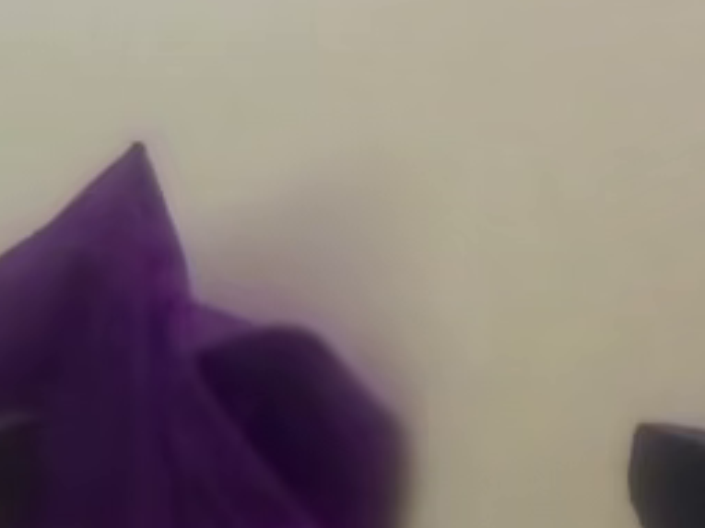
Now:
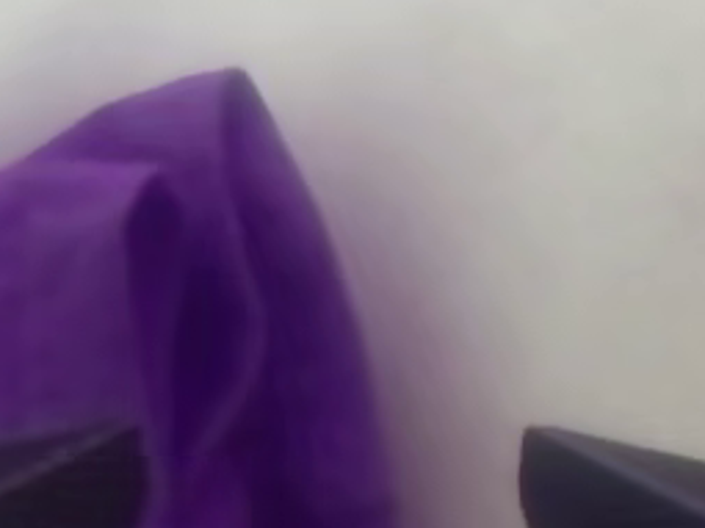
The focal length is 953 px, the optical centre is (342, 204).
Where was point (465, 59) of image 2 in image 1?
[283, 271]
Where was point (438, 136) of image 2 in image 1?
[264, 305]
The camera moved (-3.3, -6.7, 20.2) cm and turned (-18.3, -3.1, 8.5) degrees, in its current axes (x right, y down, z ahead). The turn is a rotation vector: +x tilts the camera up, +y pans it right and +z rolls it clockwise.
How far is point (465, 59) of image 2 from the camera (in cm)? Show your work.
In image 1: (283, 271)
Lens distortion: small
With the camera's turn undone = (283, 271) rotated by (18.3, 3.1, -8.5) degrees = (322, -33)
Shift in x = 322 - 465 = -143 px
Pixels from centre = 322 - 342 = -20 px
Depth = (focal length * move right - pixels from centre * move ahead) / shift = (953 * (-3.3) - (-20) * 20.2) / (-143) = (-3144.9 - (-404)) / (-143) = -2740.9 / (-143) = 19.2 cm
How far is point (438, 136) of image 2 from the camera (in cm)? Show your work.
In image 1: (264, 305)
Lens distortion: small
With the camera's turn undone = (264, 305) rotated by (18.3, 3.1, -8.5) degrees = (308, 5)
Shift in y = 5 - 136 = -131 px
Pixels from centre = 5 - 204 = -199 px
Depth = (focal length * move down - pixels from centre * move ahead) / shift = (953 * (-6.7) - (-199) * 20.2) / (-131) = (-6385.1 - (-4019.8)) / (-131) = -2365.3 / (-131) = 18.1 cm
